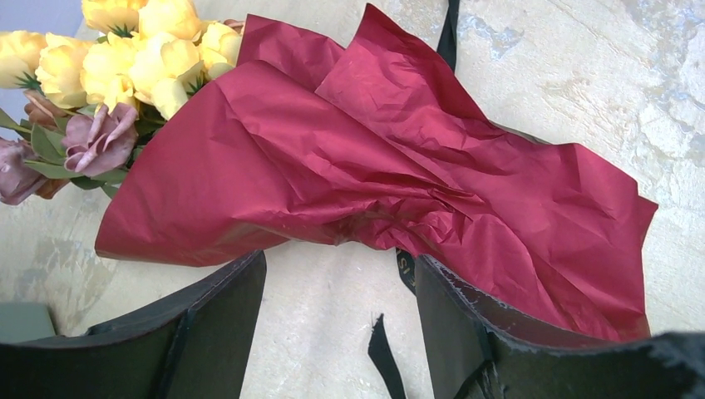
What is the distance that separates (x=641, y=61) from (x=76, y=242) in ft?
1.767

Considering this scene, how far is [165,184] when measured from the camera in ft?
0.768

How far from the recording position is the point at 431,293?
0.115m

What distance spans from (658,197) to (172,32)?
36.6 centimetres

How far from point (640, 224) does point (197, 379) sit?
0.922 feet

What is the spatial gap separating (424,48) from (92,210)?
36.0 centimetres

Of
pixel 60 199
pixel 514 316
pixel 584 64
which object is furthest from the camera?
pixel 60 199

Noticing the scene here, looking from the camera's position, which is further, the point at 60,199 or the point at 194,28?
the point at 60,199

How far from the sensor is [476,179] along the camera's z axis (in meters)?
0.254

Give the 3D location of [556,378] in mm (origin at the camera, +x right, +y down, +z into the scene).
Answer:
(27, 24, 48)

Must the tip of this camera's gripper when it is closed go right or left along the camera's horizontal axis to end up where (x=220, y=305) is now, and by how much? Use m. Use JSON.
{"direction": "left", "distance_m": 0.031}

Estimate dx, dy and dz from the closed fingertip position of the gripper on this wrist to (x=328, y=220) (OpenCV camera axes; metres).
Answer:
(-0.009, -0.013, 0.061)

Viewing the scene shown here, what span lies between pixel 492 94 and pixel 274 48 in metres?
0.178

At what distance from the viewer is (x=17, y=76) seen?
27.3 centimetres

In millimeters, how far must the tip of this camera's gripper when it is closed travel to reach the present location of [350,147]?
99

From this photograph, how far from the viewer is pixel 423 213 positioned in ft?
0.736

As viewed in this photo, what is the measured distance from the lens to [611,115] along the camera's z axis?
27.5 cm

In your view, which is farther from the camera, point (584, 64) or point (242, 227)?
point (584, 64)

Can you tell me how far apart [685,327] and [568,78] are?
0.649ft

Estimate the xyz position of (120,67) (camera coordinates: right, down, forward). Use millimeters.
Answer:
(-168, -95, 252)

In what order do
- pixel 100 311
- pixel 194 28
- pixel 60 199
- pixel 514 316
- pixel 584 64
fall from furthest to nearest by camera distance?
pixel 60 199
pixel 100 311
pixel 584 64
pixel 194 28
pixel 514 316

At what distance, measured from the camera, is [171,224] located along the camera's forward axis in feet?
0.780

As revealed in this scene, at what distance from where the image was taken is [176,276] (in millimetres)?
333

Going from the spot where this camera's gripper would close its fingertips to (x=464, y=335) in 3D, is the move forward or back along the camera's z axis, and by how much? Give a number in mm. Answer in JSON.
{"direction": "back", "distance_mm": 65}

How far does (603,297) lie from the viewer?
0.766 feet

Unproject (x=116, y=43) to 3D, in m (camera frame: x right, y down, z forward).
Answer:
(-0.173, -0.113, 0.256)

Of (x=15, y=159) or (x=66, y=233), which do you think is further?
(x=66, y=233)
